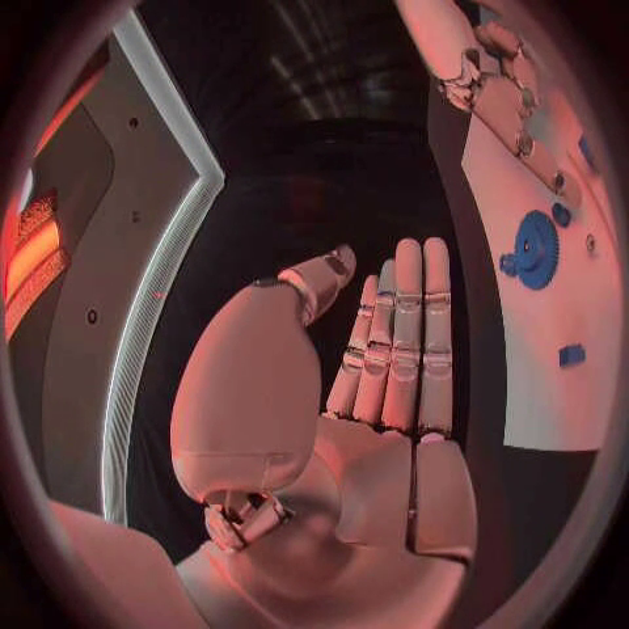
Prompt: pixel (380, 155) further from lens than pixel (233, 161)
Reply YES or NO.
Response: NO

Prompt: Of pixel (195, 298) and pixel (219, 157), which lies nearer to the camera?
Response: Pixel (195, 298)

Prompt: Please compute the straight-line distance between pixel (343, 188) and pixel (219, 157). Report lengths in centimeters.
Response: About 128cm

